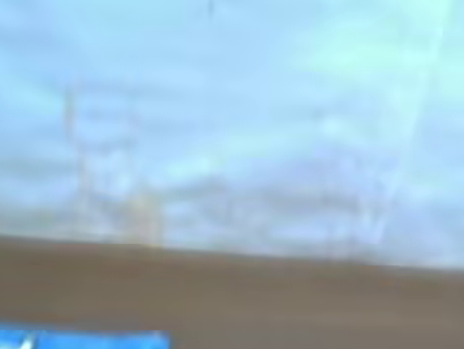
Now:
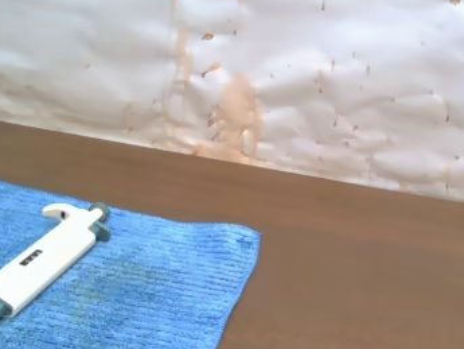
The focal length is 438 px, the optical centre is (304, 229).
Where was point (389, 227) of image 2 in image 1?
[277, 304]
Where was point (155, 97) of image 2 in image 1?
[64, 203]
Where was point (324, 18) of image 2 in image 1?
[209, 134]
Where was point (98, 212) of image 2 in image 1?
[28, 346]
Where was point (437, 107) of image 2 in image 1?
[314, 194]
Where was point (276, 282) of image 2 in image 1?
out of view
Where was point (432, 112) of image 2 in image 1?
[310, 198]
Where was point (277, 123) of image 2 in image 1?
[178, 214]
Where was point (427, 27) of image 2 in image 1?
[297, 137]
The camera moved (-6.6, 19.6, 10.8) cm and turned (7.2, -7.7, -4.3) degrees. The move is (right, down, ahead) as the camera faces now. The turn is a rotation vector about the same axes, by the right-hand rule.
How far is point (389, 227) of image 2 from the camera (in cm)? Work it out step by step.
In image 1: (277, 304)
Lens distortion: small
With the camera's turn undone = (277, 304) rotated by (-7.2, 7.7, 4.3) degrees = (328, 362)
Parallax in y = 362 - 227 = 135 px
Pixels from centre = 362 - 229 = 133 px
Depth = (focal length * move down - pixels from centre * move ahead) / parallax = (438 * 19.6 - 133 * 10.8) / 135 = (8584.8 - 1436.4) / 135 = 7148.4 / 135 = 53.0 cm
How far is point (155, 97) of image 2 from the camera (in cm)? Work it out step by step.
In image 1: (64, 203)
Lens distortion: small
With the camera's turn undone = (64, 203) rotated by (-7.2, 7.7, 4.3) degrees = (136, 243)
Parallax in y = 243 - 97 = 146 px
Pixels from centre = 243 - 229 = 14 px
Depth = (focal length * move down - pixels from centre * move ahead) / parallax = (438 * 19.6 - 14 * 10.8) / 146 = (8584.8 - 151.2) / 146 = 8433.6 / 146 = 57.8 cm
